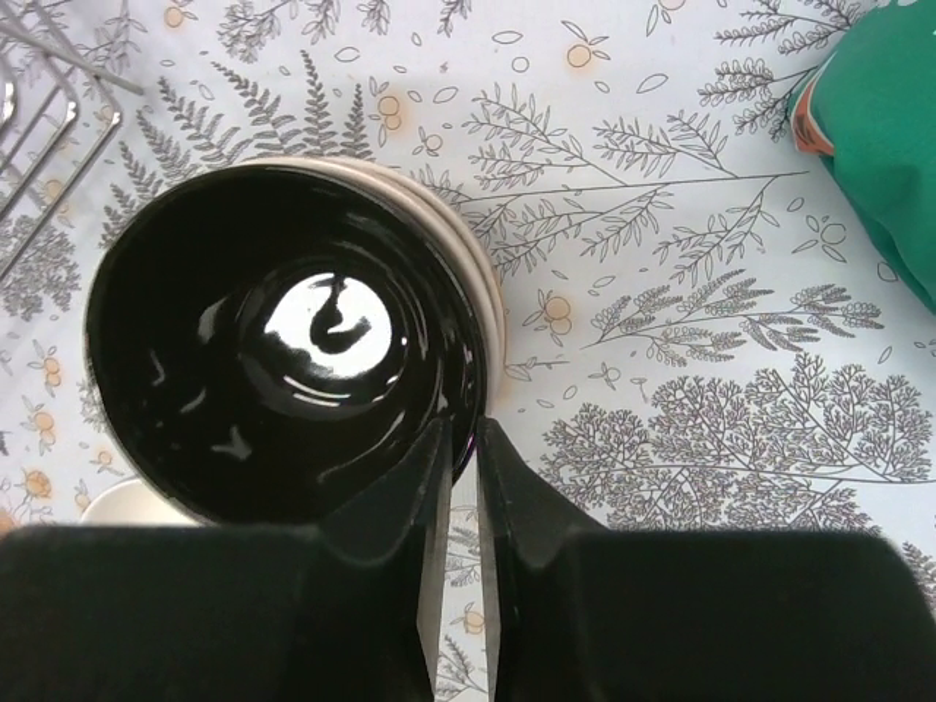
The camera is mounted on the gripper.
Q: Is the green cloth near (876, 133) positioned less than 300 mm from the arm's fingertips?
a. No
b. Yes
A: b
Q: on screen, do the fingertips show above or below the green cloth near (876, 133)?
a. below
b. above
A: a
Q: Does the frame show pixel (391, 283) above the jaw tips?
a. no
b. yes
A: b
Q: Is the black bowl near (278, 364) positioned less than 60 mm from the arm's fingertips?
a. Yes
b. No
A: b
